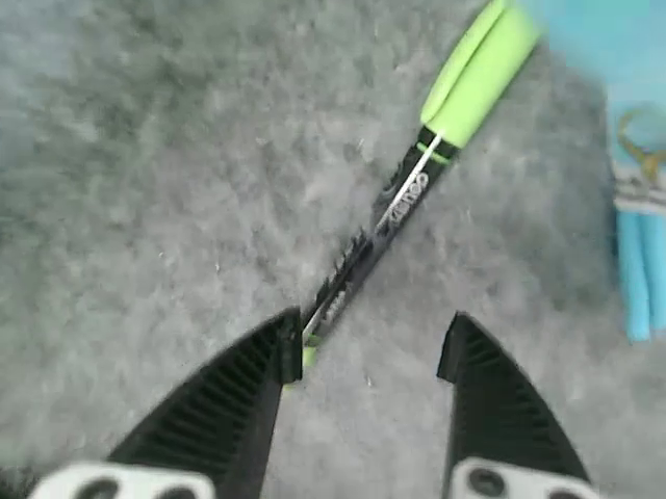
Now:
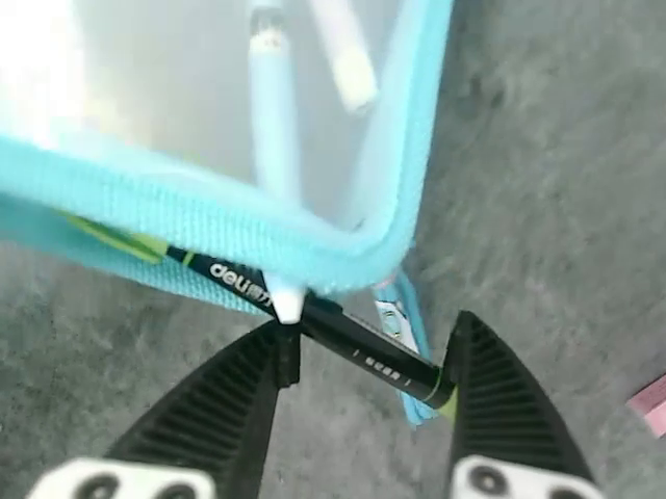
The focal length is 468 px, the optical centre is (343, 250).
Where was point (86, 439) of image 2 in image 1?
[66, 295]
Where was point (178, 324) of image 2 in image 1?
[218, 110]
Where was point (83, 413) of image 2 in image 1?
[57, 251]
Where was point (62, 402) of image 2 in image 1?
[22, 232]
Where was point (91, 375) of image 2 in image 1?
[66, 191]
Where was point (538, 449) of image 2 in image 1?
on the gripper
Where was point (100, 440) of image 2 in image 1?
[88, 298]
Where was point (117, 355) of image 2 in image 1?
[108, 158]
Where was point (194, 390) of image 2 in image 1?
on the gripper
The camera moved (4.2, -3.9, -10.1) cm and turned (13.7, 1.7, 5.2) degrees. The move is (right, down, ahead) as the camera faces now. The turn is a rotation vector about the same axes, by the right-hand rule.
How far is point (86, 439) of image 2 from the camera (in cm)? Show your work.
In image 1: (66, 295)
Lens distortion: small
With the camera's turn undone = (66, 295) rotated by (-13.7, -1.7, -5.2) degrees = (40, 443)
Shift in x = 40 - 86 = -46 px
Pixels from centre = 40 - 343 = -303 px
Depth = (focal length * move right - pixels from centre * move ahead) / shift = (468 * 4.2 - (-303) * (-10.1)) / (-46) = (1965.6 - 3060.3) / (-46) = -1094.7 / (-46) = 23.8 cm
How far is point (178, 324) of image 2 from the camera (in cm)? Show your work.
In image 1: (218, 110)
Lens distortion: small
With the camera's turn undone = (218, 110) rotated by (-13.7, -1.7, -5.2) degrees = (201, 237)
Shift in y = 237 - 324 = -87 px
Pixels from centre = 237 - 250 = -13 px
Depth = (focal length * move down - pixels from centre * move ahead) / shift = (468 * (-3.9) - (-13) * (-10.1)) / (-87) = (-1825.2 - 131.3) / (-87) = -1956.5 / (-87) = 22.5 cm
